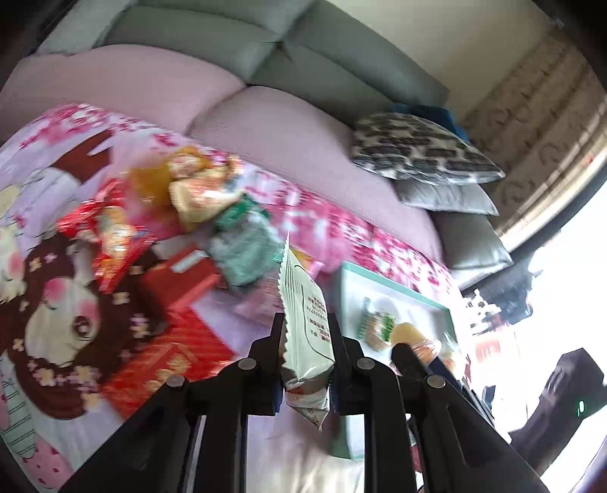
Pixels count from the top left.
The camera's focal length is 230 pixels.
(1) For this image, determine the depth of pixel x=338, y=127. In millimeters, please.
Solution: 666 mm, roughly.
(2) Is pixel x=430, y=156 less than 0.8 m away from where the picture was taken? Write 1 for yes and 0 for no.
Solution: 1
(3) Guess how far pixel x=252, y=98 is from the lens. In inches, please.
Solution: That's 20.9 in.
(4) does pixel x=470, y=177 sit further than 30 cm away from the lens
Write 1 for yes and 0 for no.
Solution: 1
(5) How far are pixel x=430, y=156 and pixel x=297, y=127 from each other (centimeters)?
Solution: Around 34.0 cm.
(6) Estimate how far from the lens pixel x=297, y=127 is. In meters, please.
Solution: Close to 0.496 m.
